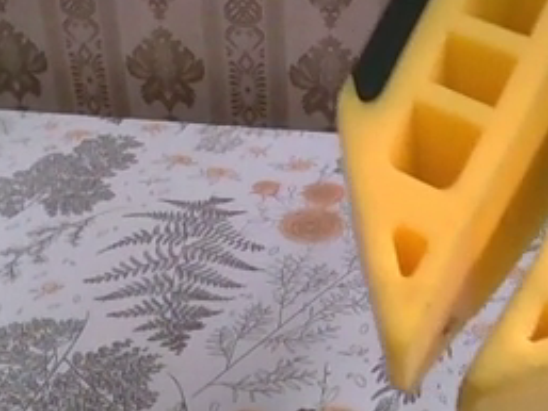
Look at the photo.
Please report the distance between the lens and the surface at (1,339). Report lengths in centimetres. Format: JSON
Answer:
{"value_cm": 43.7}
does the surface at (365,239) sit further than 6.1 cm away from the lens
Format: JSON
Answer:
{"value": true}
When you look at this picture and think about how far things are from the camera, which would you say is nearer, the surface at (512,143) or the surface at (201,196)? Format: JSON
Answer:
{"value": "surface at (512,143)"}
